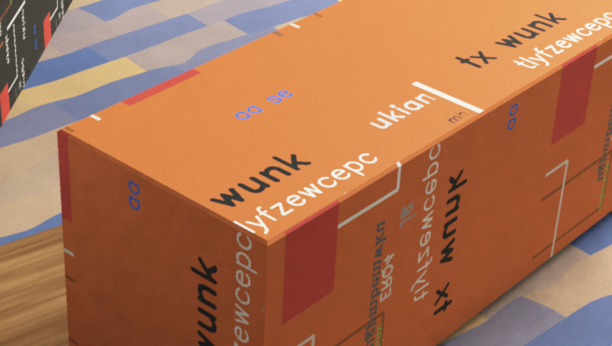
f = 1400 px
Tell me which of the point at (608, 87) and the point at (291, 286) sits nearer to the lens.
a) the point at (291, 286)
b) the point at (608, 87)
a
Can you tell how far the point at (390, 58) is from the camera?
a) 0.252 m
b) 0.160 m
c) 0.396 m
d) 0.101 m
c
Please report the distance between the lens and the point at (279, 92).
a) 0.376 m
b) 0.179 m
a
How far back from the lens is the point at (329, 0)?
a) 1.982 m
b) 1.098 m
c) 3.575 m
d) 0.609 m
d
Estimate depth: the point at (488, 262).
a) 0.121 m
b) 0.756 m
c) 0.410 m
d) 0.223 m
c
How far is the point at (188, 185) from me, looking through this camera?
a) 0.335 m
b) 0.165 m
a
